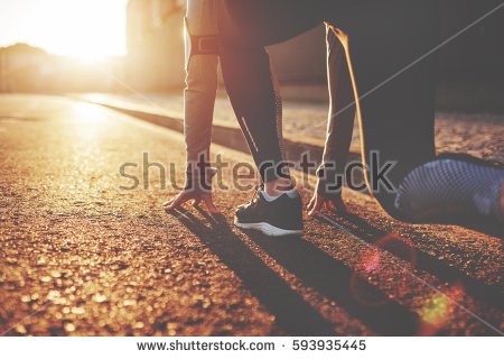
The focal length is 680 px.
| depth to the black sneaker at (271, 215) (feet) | 6.1 |
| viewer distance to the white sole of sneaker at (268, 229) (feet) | 6.1 |
